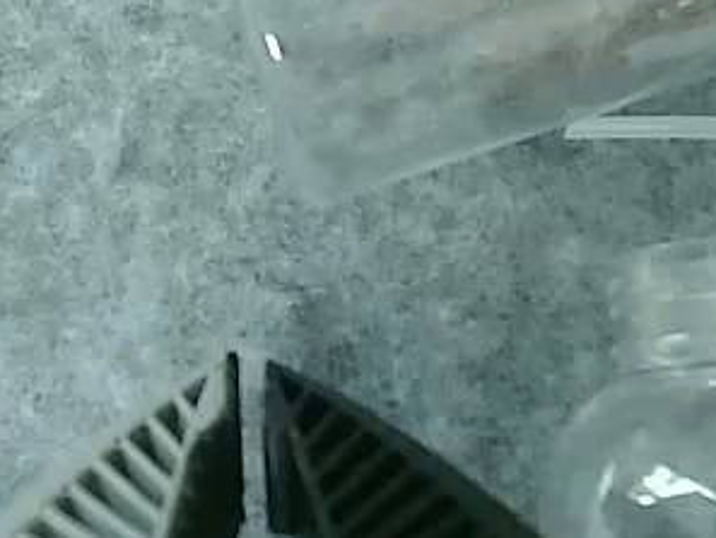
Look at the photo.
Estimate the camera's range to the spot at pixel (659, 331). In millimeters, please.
Somewhere near 153 millimeters.
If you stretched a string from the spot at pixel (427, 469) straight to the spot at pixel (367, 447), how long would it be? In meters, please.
Estimated: 0.013 meters.
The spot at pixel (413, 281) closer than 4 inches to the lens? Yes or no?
No
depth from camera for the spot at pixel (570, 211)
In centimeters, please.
That's 18.0 centimeters.
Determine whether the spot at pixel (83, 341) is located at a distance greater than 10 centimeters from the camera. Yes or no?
Yes
